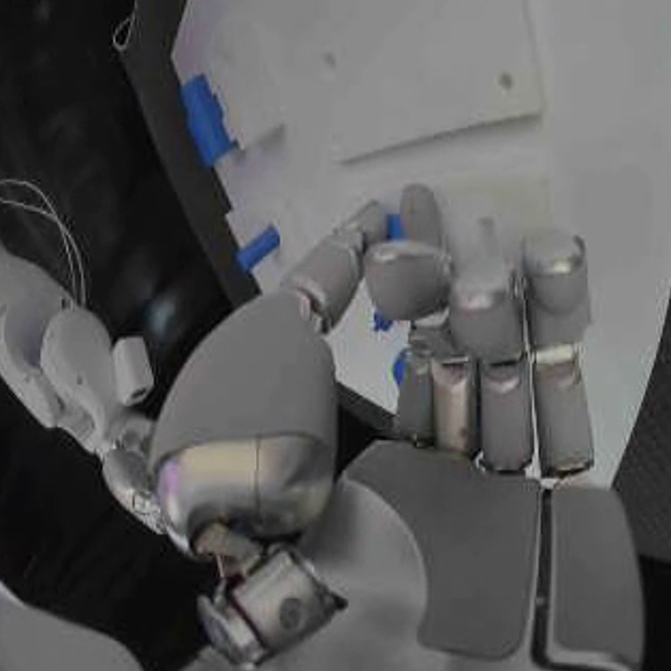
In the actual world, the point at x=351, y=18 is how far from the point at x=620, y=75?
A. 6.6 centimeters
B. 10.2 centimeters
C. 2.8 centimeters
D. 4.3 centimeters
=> B
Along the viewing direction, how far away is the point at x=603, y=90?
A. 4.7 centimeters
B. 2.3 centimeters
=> A
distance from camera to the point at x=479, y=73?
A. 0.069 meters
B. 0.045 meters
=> A
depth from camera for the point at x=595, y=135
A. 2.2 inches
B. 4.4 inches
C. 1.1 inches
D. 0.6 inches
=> A
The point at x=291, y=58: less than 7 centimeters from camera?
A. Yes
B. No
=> B
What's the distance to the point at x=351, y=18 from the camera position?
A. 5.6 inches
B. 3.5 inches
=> B
